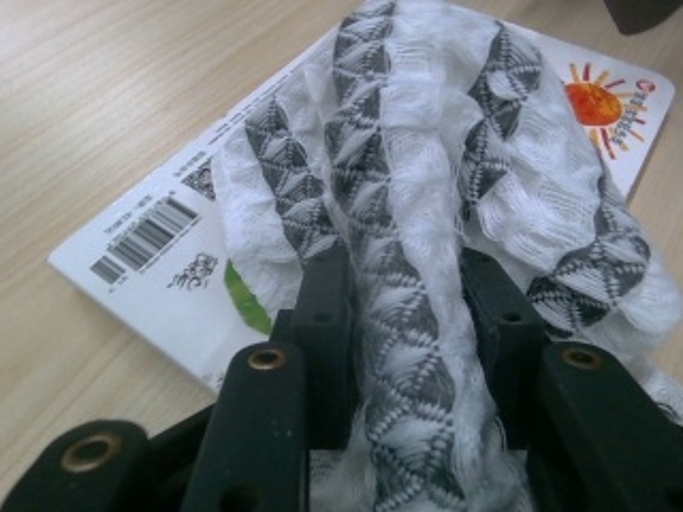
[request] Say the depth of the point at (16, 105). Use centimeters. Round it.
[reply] around 19 centimeters
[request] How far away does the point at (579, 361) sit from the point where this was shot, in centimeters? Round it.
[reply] around 7 centimeters
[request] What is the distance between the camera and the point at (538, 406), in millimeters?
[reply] around 70 millimeters
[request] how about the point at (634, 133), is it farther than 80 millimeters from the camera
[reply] yes
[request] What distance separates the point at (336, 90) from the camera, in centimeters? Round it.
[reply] around 10 centimeters
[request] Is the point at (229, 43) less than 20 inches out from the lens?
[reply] yes
